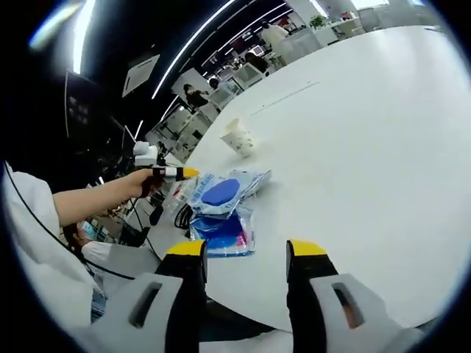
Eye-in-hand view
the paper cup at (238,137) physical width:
5.7 cm.
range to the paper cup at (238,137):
34.4 cm.
